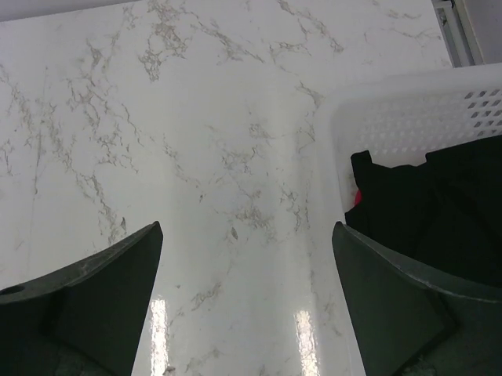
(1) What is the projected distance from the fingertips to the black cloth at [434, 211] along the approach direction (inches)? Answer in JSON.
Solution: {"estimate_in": 2.8}
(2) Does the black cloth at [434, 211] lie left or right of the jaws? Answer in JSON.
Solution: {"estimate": "right"}
